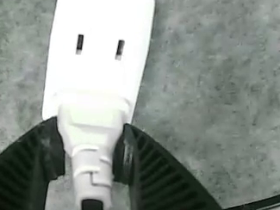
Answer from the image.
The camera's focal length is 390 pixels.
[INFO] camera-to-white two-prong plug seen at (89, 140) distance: 116 millimetres.
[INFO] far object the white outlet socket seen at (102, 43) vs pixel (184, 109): Pixel (184, 109).
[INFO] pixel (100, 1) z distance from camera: 111 millimetres.
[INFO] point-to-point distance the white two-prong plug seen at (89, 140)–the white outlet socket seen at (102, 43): 30 millimetres.
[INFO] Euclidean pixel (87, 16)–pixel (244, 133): 81 millimetres.
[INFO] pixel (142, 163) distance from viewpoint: 110 millimetres.
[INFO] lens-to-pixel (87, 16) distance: 113 millimetres.
